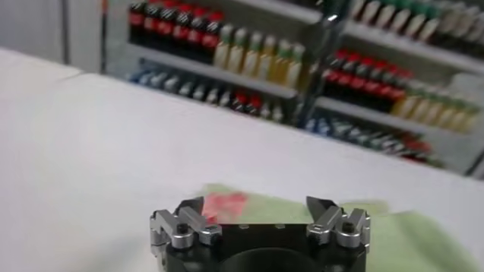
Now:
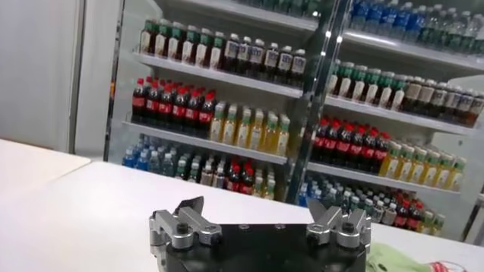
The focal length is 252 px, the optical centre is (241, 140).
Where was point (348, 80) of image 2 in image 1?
[373, 4]
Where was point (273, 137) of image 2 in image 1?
[283, 68]
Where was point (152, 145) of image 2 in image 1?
[153, 71]
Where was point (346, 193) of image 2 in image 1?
[354, 131]
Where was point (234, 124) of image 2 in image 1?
[241, 51]
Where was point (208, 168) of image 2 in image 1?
[212, 97]
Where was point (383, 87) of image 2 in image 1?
[416, 14]
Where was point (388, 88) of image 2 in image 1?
[422, 15]
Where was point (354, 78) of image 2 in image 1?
[383, 2]
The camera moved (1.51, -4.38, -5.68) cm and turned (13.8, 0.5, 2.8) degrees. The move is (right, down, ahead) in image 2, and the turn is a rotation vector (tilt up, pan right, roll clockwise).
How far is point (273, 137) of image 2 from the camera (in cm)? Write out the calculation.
Match in image 1: (283, 68)
Lens distortion: small
Without the rotation = (283, 68) rotated by (-13.8, -0.5, -2.8) degrees = (277, 129)
Shift in y = 129 - 137 = -8 px, too small to triangulate
Depth ≈ 136.5 cm
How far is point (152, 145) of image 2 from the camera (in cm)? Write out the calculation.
Match in image 1: (153, 71)
Lens distortion: small
Without the rotation = (153, 71) rotated by (-13.8, -0.5, -2.8) degrees = (152, 137)
Shift in y = 137 - 145 = -8 px, too small to triangulate
Depth ≈ 152.6 cm
